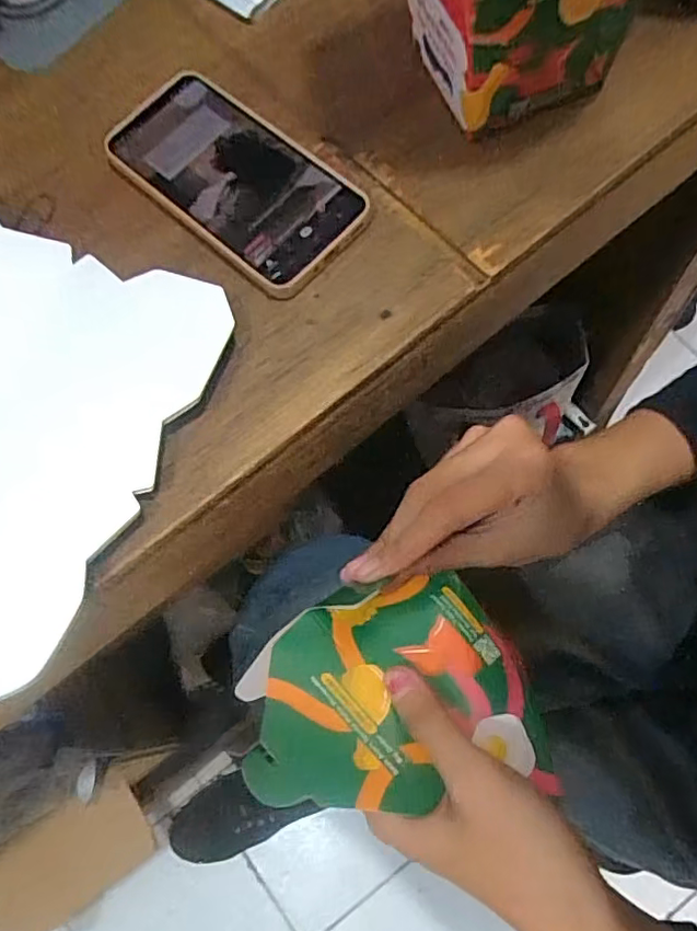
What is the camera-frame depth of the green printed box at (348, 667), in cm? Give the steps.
Opposite edges: (233, 693), (529, 693)
True size across the view ≈ 13.3 cm
Size in pixels = 529 - 233 = 296 px
Focal length ≈ 610 px
Depth = focal length · true size / size in pixels = 610 · 13.3 / 296 = 27.4 cm
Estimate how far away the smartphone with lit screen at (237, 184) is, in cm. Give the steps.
Opposite edges: (144, 106), (330, 255)
True size across the view ≈ 14.3 cm
Size in pixels = √((330 - 144)² + (255 - 106)²) = 238 px
Depth = focal length · true size / size in pixels = 610 · 14.3 / 238 = 36.7 cm
